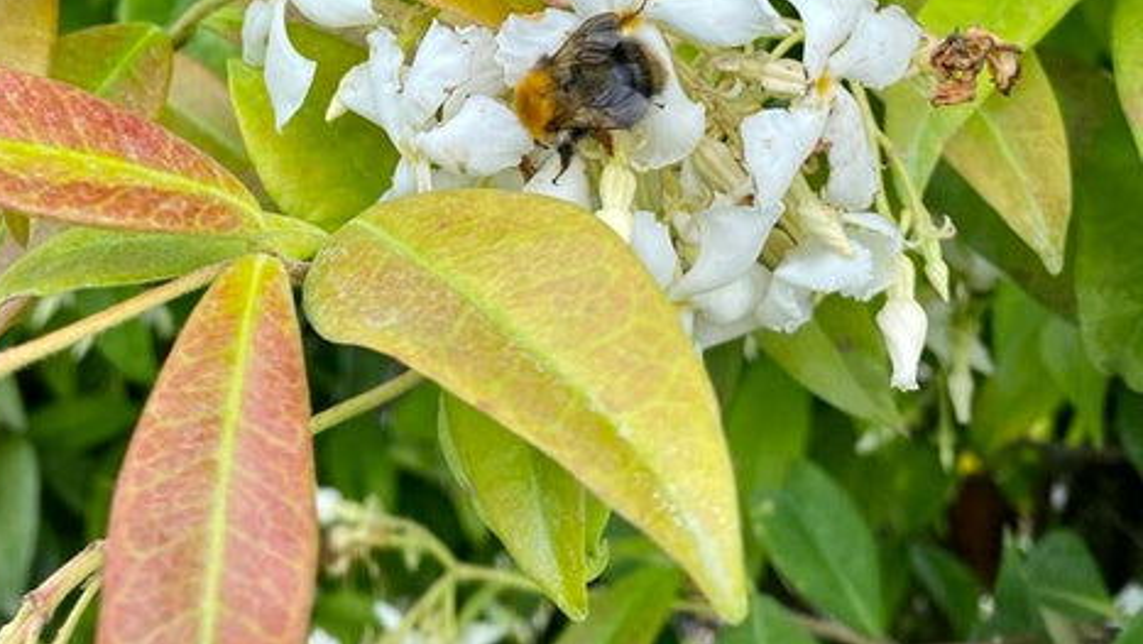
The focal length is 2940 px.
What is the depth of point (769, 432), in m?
0.497
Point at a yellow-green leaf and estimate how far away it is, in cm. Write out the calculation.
Location: (547, 353)
Opposite edges: (370, 211), (737, 515)
Size in the image = √((737 - 370)² + (515 - 211)²) = 477 px
Real size ≈ 4.7 cm
Depth = focal length · real size / size in the image = 2940 · 4.7 / 477 = 29.0 cm
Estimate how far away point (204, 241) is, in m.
0.322
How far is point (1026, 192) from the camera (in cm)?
35.8
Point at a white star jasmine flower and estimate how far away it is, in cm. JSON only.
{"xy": [828, 72], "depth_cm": 32.8}
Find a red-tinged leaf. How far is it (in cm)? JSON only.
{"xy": [214, 542], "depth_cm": 28.4}
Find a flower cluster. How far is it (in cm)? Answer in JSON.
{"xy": [691, 131], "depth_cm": 31.7}
